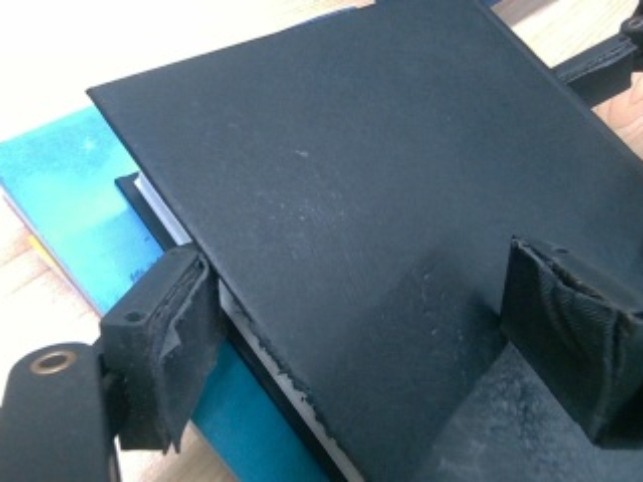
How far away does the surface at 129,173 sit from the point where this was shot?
13.0 centimetres
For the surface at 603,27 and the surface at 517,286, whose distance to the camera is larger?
the surface at 603,27
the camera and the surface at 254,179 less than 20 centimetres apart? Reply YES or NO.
YES
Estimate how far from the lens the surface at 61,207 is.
12.0 centimetres
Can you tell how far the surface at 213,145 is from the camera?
9.7 centimetres
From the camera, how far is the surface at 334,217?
9.7 centimetres
